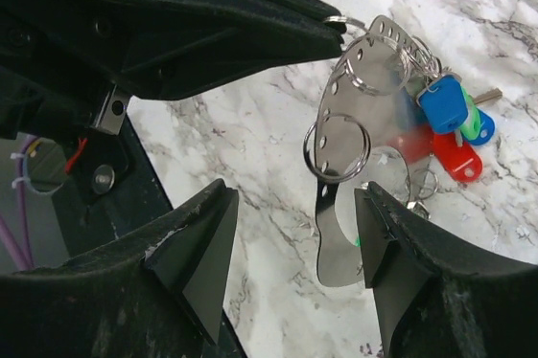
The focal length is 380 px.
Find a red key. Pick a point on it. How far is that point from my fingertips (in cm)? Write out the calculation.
Where the fingertips would meet: pixel (295, 191), depth ≈ 14.9 cm
Red key: pixel (461, 163), depth ≈ 24.2 cm
Ahead = object depth - fingertip depth = 24.2 - 14.9 = 9.3 cm
Right of the fingertips ≈ 10.4 cm
Down from the fingertips ≈ -0.6 cm
Straight-line distance = √(ahead² + right² + down²) = √(9.3² + 10.4² + (-0.6)²) = 14.0 cm
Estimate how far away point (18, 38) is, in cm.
10.8
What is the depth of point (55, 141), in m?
0.392
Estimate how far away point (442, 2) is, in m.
0.288
